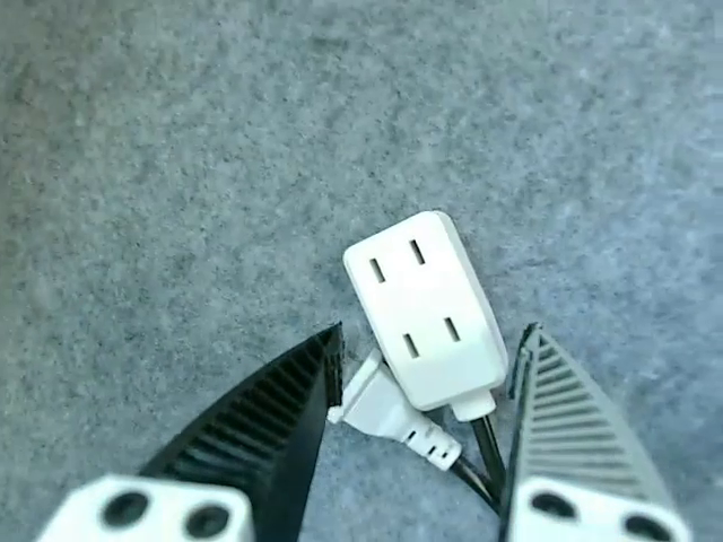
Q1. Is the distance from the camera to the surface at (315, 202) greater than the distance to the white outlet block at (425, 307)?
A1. Yes.

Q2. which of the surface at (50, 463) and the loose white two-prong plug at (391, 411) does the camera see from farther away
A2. The surface at (50, 463).

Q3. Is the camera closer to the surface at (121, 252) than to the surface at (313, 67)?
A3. No.

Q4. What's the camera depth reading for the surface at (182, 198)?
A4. About 175 millimetres.

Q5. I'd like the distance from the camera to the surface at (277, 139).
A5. About 164 millimetres.

